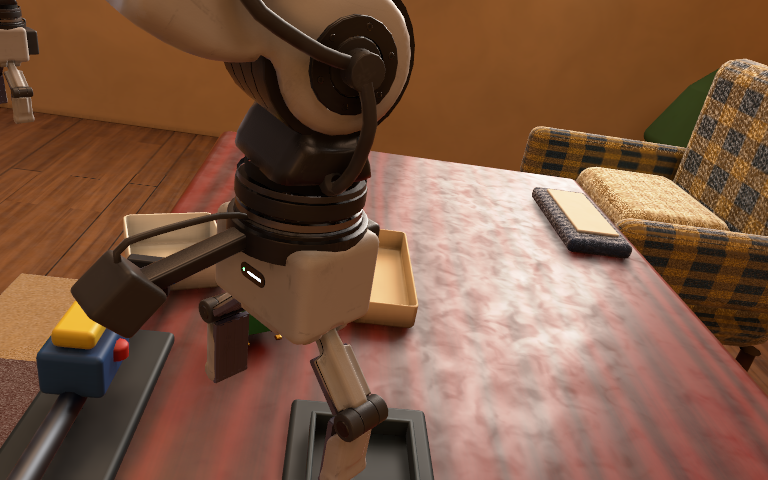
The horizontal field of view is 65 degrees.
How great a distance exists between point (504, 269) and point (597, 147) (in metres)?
1.279

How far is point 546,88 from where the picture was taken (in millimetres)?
3560

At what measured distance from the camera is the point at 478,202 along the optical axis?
4.054ft

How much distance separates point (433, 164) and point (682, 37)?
9.112ft

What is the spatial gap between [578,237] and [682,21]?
116.56 inches

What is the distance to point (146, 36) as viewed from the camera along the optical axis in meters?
3.329

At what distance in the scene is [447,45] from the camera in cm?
342.4

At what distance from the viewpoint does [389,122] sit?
360.9cm

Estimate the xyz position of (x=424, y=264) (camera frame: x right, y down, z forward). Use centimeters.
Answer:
(6.4, 3.9, 95.8)

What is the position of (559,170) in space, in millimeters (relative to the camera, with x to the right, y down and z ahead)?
(612, -242, 2119)

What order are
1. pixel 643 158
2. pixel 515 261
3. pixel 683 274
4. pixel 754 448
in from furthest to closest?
1. pixel 643 158
2. pixel 683 274
3. pixel 515 261
4. pixel 754 448

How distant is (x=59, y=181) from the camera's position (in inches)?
108.05

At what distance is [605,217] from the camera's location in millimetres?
1198

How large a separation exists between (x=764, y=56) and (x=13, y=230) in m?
3.958

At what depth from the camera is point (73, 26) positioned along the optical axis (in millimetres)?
3289

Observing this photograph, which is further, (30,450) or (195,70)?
(195,70)

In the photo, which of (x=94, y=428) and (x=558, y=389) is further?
(x=558, y=389)

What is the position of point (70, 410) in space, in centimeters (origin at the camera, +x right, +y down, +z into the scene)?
(-26.4, 14.4, 51.2)

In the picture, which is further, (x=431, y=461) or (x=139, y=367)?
(x=139, y=367)

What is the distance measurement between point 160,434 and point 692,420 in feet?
1.942

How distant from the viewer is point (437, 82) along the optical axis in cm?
351.5

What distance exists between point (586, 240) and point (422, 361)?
0.489m

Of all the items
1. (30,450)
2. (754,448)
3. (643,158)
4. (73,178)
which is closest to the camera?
(30,450)
